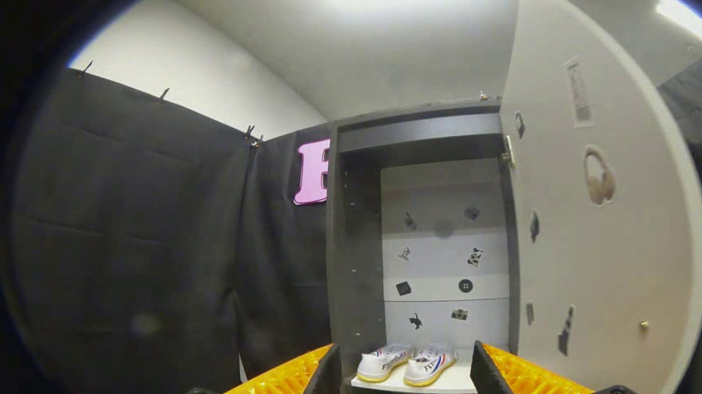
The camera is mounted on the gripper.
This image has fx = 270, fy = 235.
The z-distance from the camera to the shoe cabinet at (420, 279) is 26.2in.
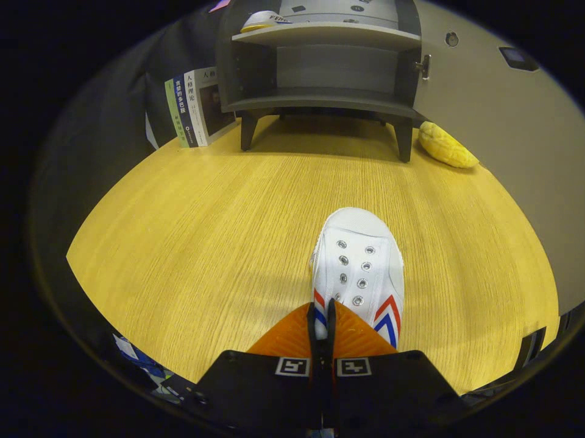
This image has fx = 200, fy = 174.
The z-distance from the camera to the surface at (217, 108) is 16.1in.
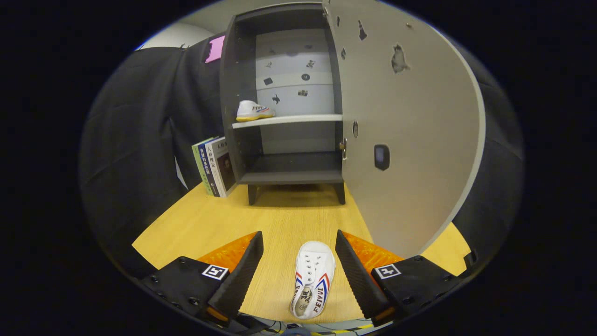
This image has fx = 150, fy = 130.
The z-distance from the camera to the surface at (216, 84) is 23.9in.
